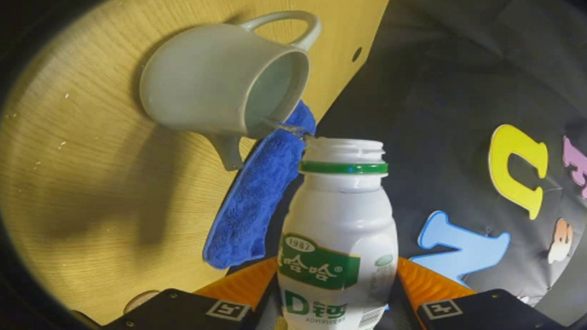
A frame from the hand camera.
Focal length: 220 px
depth reading for the spot at pixel (374, 206) (cm) = 9
depth reading for the spot at pixel (383, 304) (cm) = 9
depth reading for the spot at pixel (449, 300) (cm) = 5
depth reading for the spot at pixel (472, 77) (cm) = 43
depth reading for the spot at pixel (298, 267) (cm) = 9
depth reading for the spot at pixel (319, 181) (cm) = 9
